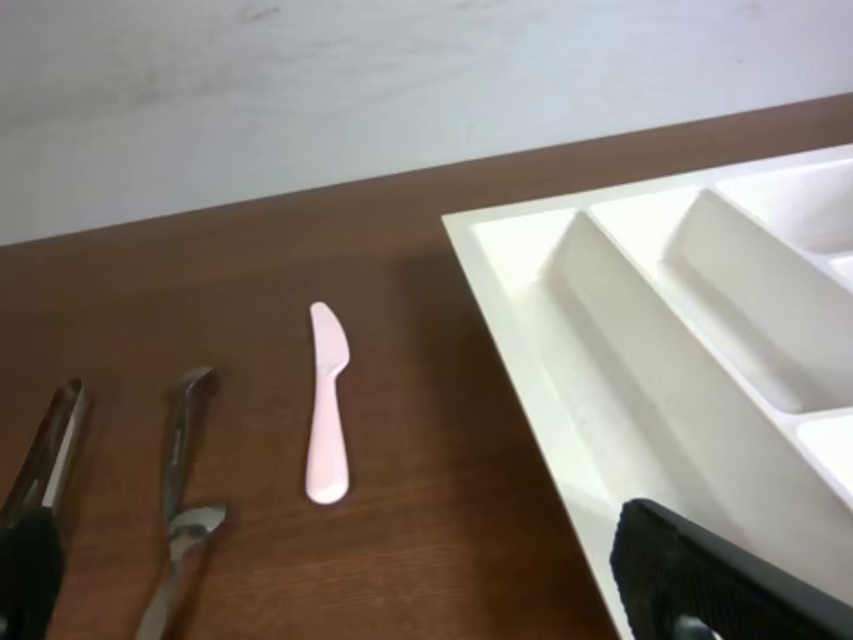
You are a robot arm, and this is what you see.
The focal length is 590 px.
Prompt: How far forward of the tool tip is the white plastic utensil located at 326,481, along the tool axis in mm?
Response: 165

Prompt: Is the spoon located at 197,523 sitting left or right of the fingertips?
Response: left

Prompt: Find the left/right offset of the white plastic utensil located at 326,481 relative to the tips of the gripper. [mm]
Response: left 8

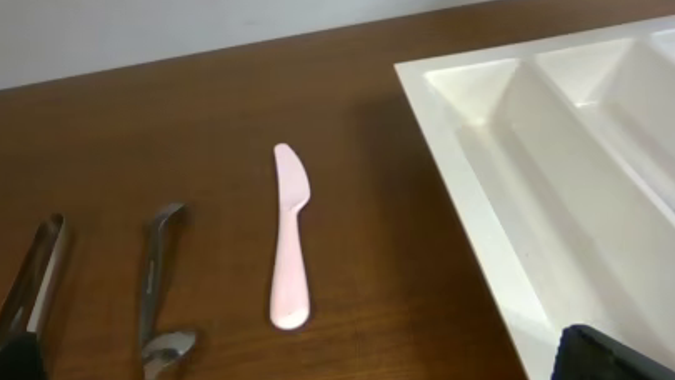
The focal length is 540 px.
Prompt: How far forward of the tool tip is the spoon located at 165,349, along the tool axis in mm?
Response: 147

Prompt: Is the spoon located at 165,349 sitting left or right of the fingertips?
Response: left

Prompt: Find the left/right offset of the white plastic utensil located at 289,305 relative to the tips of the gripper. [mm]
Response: left 8

